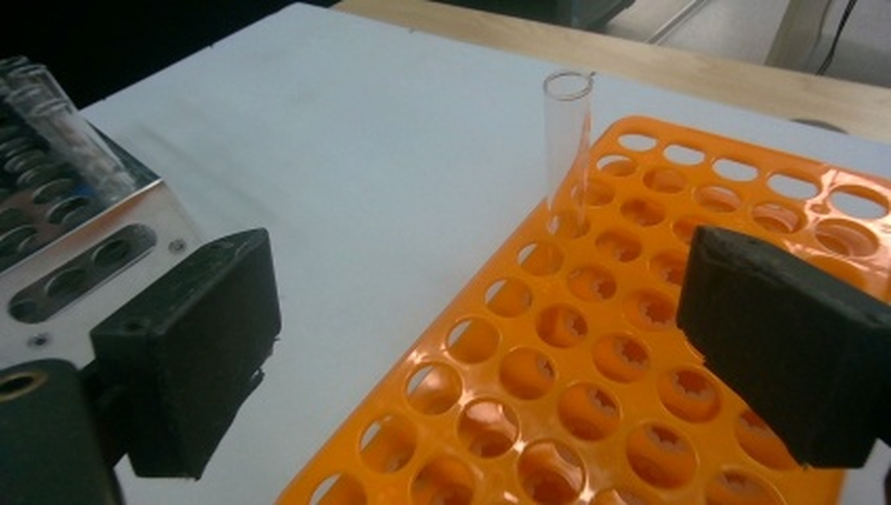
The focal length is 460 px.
Input: How wide does the hand have to open to take the test tube seen at 568,83?
Output: 1.4 centimetres
